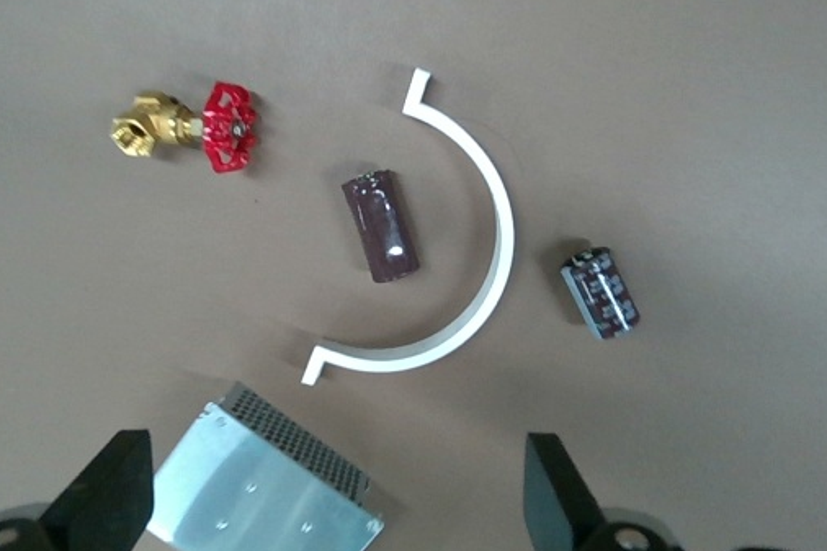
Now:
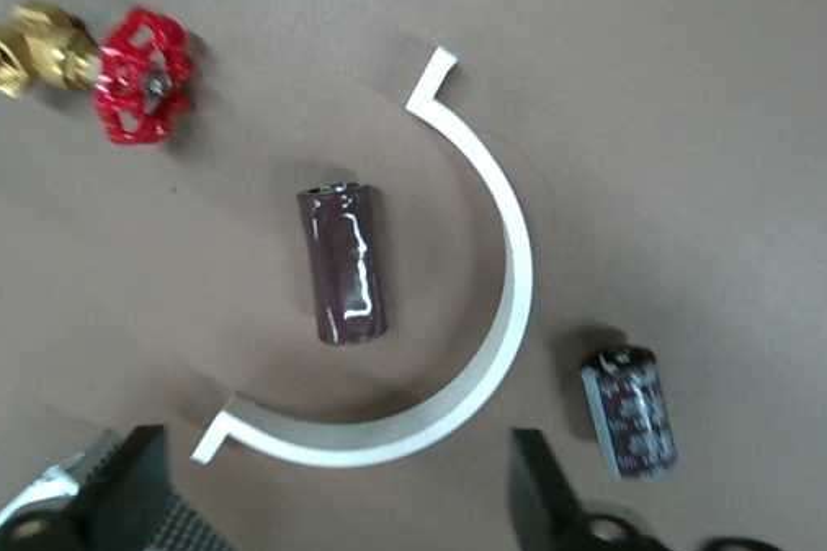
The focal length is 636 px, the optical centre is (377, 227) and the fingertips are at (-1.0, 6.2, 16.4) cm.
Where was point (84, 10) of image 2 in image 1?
[176, 91]
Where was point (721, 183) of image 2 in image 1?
[633, 122]
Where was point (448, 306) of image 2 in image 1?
[459, 244]
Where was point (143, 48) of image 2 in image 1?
[226, 107]
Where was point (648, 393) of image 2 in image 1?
[607, 274]
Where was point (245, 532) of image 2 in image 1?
[347, 442]
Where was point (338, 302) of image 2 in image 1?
[382, 252]
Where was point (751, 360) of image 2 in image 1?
[681, 241]
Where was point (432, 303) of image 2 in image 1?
[447, 244]
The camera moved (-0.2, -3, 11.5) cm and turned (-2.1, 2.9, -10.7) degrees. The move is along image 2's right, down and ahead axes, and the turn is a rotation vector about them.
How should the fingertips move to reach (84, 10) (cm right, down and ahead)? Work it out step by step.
In image 1: (176, 91)
Lens distortion: small
With the camera's turn undone = (176, 91) rotated by (2.1, -2.9, 10.7) degrees = (170, 25)
Disparity in x = 170 - 84 = 86 px
Pixels from centre = 170 - 377 = -207 px
Depth = (focal length * move right - pixels from centre * move ahead) / disparity = (636 * (-0.2) - (-207) * 11.5) / 86 = (-127.2 - (-2380.5)) / 86 = 2253.3 / 86 = 26.2 cm
Right of the camera = (x - centre x) * depth / focal length = (84 - 377) * 26.2 / 636 = -12.1 cm
Down from the camera = (y - centre y) * depth / focal length = (10 - 227) * 26.2 / 636 = -8.9 cm
From the fingertips = (right, down, depth) - fingertips = (-12.1, -8.9, 26.2) - (-1.0, 6.2, 16.4) = (-11.1, -15.1, 9.8) cm
Would closing now pinch that exact spot? no
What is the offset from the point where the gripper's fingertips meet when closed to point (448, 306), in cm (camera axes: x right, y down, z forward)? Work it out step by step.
In image 1: (459, 244)
Lens distortion: small
With the camera's turn undone = (459, 244) rotated by (2.1, -2.9, 10.7) degrees = (424, 233)
Disparity in y = 233 - 306 = -73 px
Pixels from centre = 233 - 227 = 6 px
Depth = (focal length * move down - pixels from centre * move ahead) / disparity = (636 * (-3) - 6 * 11.5) / (-73) = (-1908 - 69) / (-73) = -1977 / (-73) = 27.1 cm
Right of the camera = (x - centre x) * depth / focal length = (448 - 377) * 27.1 / 636 = 3.0 cm
Down from the camera = (y - centre y) * depth / focal length = (306 - 227) * 27.1 / 636 = 3.4 cm
From the fingertips = (right, down, depth) - fingertips = (3.0, 3.4, 27.1) - (-1.0, 6.2, 16.4) = (4.0, -2.8, 10.7) cm
Would closing now pinch that exact spot? no
